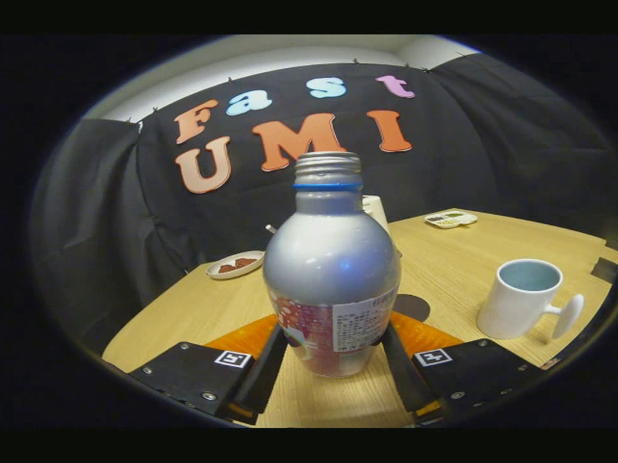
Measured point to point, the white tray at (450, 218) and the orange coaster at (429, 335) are 50.8cm apart.
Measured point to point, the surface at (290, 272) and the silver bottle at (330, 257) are 1.8cm apart.
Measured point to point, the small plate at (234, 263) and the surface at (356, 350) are 49.0cm apart.
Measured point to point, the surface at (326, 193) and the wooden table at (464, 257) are 30.5cm apart.
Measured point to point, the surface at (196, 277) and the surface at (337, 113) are 86.1cm apart.
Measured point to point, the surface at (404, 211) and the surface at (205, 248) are 80.7cm apart.
